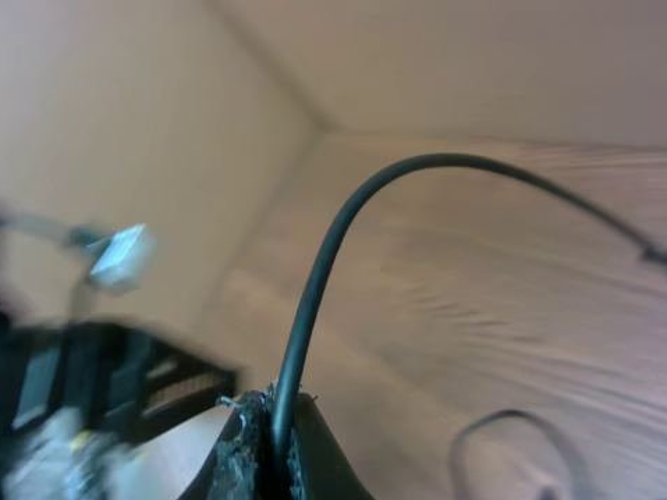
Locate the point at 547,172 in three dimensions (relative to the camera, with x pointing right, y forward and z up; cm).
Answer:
(28.1, 62.6, 10.3)

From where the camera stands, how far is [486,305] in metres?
0.58

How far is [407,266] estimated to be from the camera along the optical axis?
2.276 feet

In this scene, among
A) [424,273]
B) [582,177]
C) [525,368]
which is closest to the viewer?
[525,368]

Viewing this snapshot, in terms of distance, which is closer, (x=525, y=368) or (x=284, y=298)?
(x=525, y=368)

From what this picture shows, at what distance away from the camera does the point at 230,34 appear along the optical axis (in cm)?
89.4

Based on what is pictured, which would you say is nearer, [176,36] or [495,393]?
[495,393]

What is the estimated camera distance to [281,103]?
100.3 cm

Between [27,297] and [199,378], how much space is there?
727mm

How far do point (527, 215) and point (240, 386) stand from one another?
46.5 centimetres

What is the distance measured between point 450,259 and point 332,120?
0.50 m

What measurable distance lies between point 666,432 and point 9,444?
50.7 centimetres

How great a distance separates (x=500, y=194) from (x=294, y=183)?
501mm

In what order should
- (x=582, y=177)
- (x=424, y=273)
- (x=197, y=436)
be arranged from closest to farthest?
(x=582, y=177), (x=424, y=273), (x=197, y=436)

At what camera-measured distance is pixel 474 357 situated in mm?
558

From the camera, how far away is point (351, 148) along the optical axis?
956mm

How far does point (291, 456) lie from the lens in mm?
72

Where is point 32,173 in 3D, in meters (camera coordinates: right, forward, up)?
(-0.543, 0.761, 0.139)

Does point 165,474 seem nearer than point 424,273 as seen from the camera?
No

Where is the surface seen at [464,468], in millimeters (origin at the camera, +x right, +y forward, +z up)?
(139, 501, -235)

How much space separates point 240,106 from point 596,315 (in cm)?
75.2

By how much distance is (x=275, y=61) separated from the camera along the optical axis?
0.92 m

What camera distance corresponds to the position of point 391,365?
0.62 m
